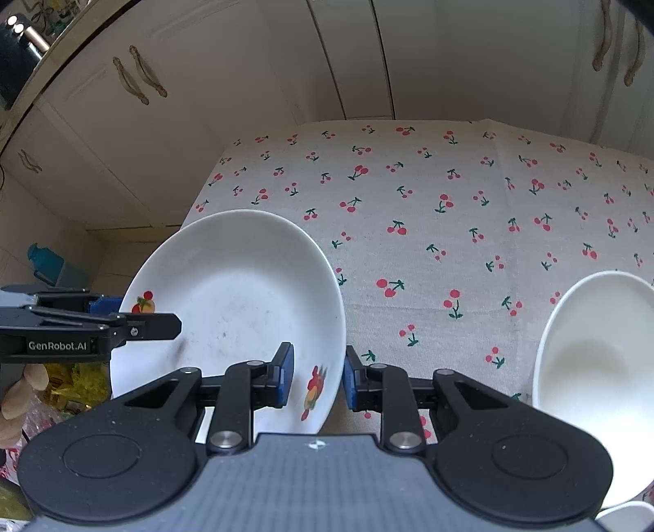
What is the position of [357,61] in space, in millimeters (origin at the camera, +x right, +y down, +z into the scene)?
(62, -335, 372)

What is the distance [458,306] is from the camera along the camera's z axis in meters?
0.17

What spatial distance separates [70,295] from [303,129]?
0.881 ft

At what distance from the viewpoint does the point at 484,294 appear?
0.17 metres

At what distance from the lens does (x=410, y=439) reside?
56 mm

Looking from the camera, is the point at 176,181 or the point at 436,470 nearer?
the point at 436,470

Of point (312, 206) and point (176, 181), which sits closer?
point (312, 206)

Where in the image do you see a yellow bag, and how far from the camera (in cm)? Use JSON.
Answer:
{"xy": [70, 385], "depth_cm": 79.7}

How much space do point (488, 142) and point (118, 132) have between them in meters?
0.80

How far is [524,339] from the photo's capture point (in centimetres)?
14.6

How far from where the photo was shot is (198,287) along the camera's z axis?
0.656ft

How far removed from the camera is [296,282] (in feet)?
0.56

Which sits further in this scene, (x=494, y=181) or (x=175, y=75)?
(x=175, y=75)

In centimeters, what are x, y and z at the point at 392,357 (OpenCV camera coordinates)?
(4.4, 4.4, 16.9)

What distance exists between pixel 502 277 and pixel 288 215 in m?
0.17

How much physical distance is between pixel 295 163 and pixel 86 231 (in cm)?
148.1

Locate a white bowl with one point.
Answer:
[593, 368]

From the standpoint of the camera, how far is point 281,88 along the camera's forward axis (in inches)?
17.65

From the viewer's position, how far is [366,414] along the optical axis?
0.16 m
